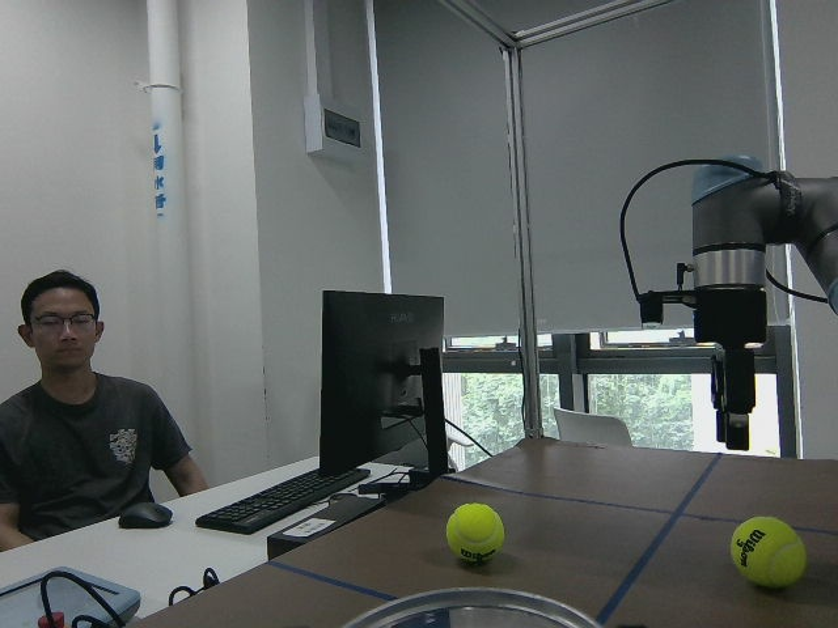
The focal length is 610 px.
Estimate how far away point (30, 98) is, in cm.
218.6
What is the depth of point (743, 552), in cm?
61.6
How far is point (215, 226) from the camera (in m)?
2.409
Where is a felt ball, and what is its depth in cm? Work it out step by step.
Pixel: (766, 548)
Edge pixels: (768, 517), (768, 586)
Size in pixels = 586 - 517 = 69 px
True size ≈ 6.7 cm
Distance from the camera = focal length × true size / size in pixels = 610 × 6.7 / 69 = 59.2 cm
